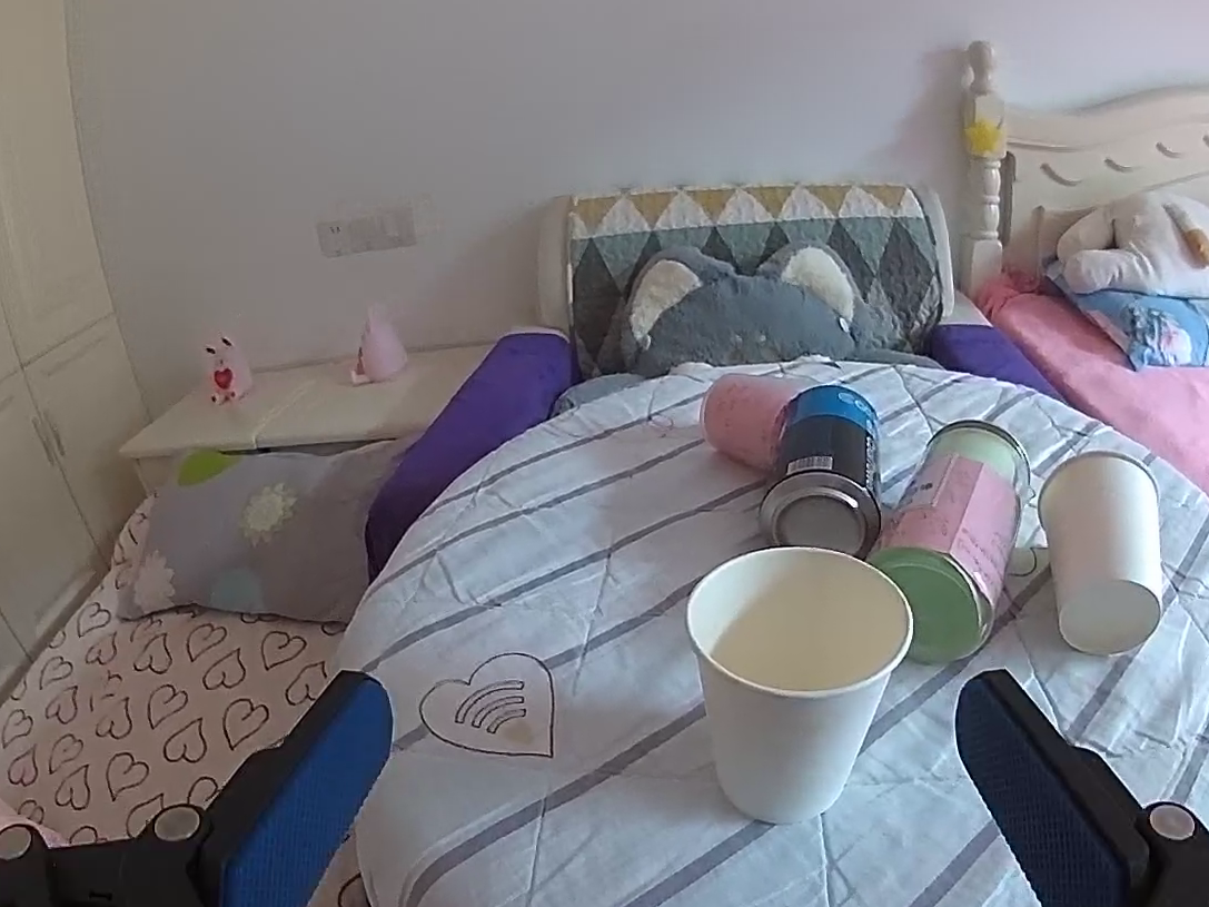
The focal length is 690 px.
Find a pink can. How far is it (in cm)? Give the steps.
Location: (742, 412)
Endpoints: (727, 455), (765, 376)
Apparent span = √((765 − 727)² + (455 − 376)²) = 88 px
Physical span ≈ 5.8 cm
Depth = focal length × physical span / apparent span = 690 × 5.8 / 88 = 45.5 cm
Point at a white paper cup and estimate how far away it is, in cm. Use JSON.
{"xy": [1101, 502], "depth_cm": 29.1}
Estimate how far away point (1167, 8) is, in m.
0.93
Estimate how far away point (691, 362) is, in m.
1.05
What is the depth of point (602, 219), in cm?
118.9
